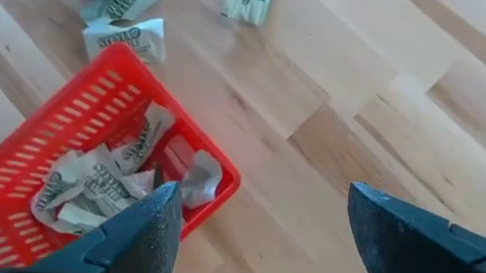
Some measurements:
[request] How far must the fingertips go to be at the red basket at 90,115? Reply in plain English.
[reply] Measured at the fingertips, my distance to the red basket at 90,115 is 16.5 centimeters.
